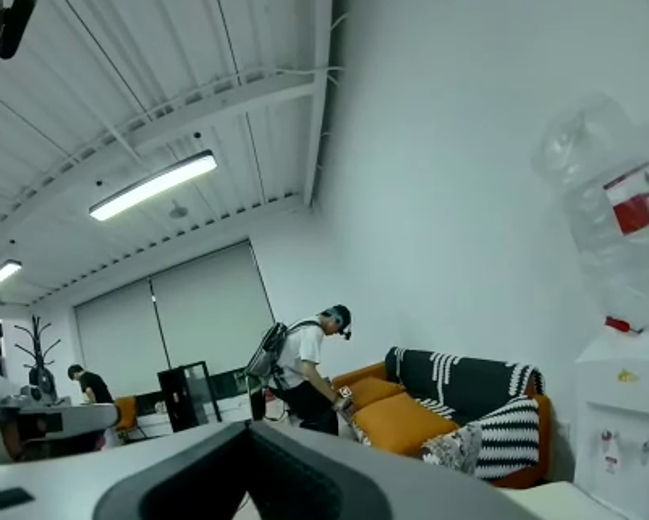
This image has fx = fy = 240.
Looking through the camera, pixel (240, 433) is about 0.08 meters away.
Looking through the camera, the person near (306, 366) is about 1.57 meters away.
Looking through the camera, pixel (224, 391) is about 2.99 meters away.
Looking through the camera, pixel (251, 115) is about 2.02 meters away.
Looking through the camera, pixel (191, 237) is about 3.35 meters away.
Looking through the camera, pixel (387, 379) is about 2.30 meters away.
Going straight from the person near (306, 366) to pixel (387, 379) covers 1.15 meters.
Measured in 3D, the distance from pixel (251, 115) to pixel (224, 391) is 3.48 meters.
